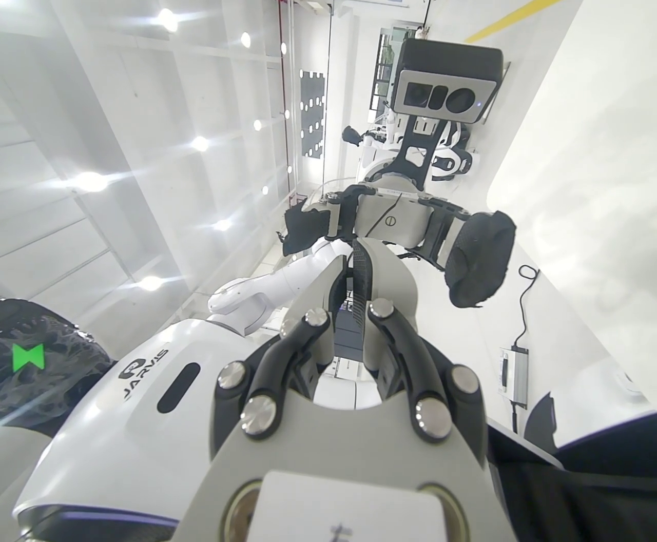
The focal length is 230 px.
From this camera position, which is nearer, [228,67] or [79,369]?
[79,369]

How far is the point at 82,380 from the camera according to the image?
15.69 inches

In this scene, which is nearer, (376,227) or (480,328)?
(376,227)

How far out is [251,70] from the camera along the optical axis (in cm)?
561.1

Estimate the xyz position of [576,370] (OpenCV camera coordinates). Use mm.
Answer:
(935, 478, 936)

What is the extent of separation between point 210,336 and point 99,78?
5.19m

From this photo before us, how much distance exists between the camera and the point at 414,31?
548.7cm

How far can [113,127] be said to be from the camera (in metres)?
3.53

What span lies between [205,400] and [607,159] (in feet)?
2.14

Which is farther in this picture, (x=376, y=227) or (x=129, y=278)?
(x=129, y=278)

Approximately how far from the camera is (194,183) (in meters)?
4.77

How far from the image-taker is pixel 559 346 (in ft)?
3.39

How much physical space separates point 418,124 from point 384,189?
0.07 m

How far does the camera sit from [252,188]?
631.8 centimetres

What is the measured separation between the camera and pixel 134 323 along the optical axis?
4266mm

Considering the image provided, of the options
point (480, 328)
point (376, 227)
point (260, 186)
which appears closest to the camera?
point (376, 227)

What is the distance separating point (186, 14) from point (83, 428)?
637.2 centimetres

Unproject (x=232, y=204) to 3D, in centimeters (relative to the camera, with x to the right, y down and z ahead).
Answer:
(-295.1, -124.7, 579.1)

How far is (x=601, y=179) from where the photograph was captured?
30.7cm

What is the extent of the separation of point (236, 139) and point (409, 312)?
6.73m

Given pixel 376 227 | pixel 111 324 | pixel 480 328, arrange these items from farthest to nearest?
pixel 111 324, pixel 480 328, pixel 376 227

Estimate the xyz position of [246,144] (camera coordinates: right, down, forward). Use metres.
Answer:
(-2.618, -2.797, 5.866)

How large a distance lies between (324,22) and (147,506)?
28.651 ft
